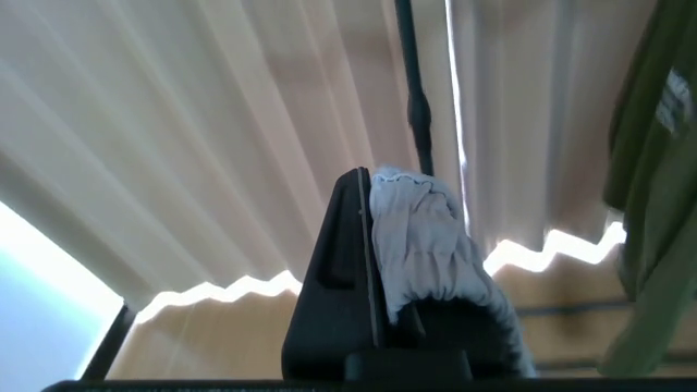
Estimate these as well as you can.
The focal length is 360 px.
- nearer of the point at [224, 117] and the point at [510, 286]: the point at [224, 117]
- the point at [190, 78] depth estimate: 73.4 cm
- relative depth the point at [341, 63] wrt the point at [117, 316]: -70.0 cm
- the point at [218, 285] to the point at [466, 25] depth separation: 69.1 cm
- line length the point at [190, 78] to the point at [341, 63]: 32.0 cm
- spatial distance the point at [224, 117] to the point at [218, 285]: 76.2 cm
